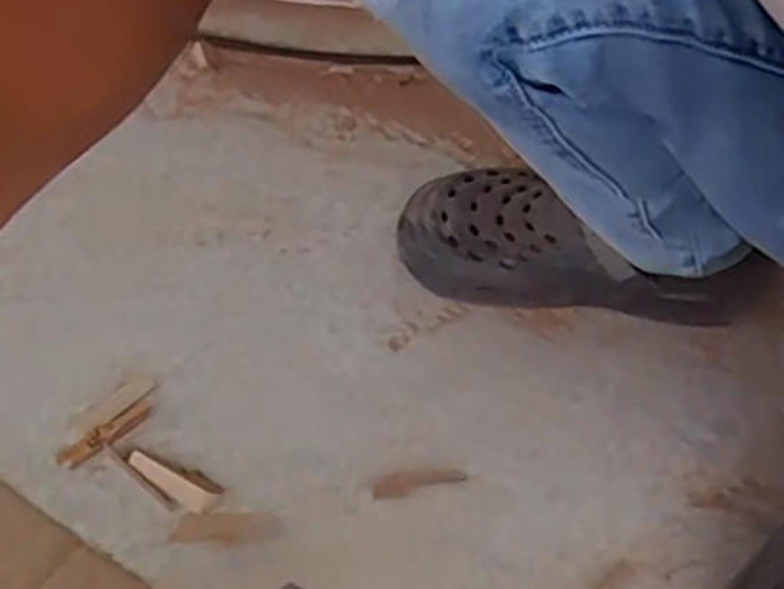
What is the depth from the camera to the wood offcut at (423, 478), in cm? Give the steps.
Edge pixels: (373, 496), (464, 472)
Actual span across the line of sight ~ 6.8 cm
Apparent span = sqrt((464 - 373)**2 + (496 - 472)**2) = 94 px
Focal length ~ 840 px
Distance from the camera = focal length * actual span / apparent span = 840 * 6.8 / 94 = 60.8 cm
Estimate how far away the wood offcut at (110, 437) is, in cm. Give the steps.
Edge pixels: (59, 464), (151, 404)
Actual span across the line of sight ~ 8.0 cm
Apparent span = sqrt((151 - 59)**2 + (464 - 404)**2) = 110 px
Distance from the camera = focal length * actual span / apparent span = 840 * 8.0 / 110 = 61.1 cm
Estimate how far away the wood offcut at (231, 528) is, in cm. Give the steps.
Edge pixels: (174, 528), (279, 530)
Actual span across the line of sight ~ 7.2 cm
Apparent span = sqrt((279 - 174)**2 + (530 - 528)**2) = 105 px
Distance from the camera = focal length * actual span / apparent span = 840 * 7.2 / 105 = 57.6 cm
